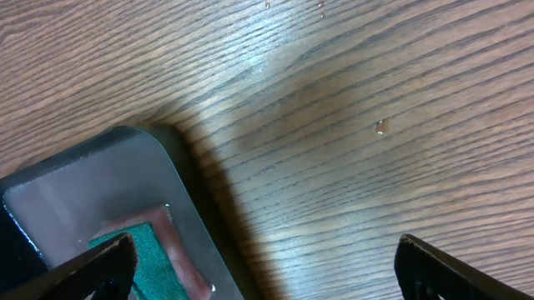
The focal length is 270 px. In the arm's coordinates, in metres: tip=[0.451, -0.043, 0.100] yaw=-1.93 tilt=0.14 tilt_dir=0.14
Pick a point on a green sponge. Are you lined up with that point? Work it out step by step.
Green sponge: pixel (156, 286)
Going straight down, the gripper lands at: (275, 153)
Offset right in the image ≈ -0.089 m
Offset up in the image ≈ -0.102 m
Image right, in the arm's axes = (cos(yaw), sin(yaw)) = (cos(-1.93), sin(-1.93)) = (-0.352, -0.936)
Image up, in the arm's axes = (-sin(yaw), cos(yaw)) = (0.936, -0.352)
Move = offset right * image right + offset up * image up = -0.089 * (-0.352, -0.936) + (-0.102) * (0.936, -0.352) = (-0.064, 0.119) m
Target = tip + move = (0.451, -0.043) + (-0.064, 0.119) = (0.387, 0.076) m
Distance to move = sqrt((-0.064)^2 + 0.119^2) = 0.135 m
Lined up (within 0.02 m)? 0.135 >= 0.02, so no
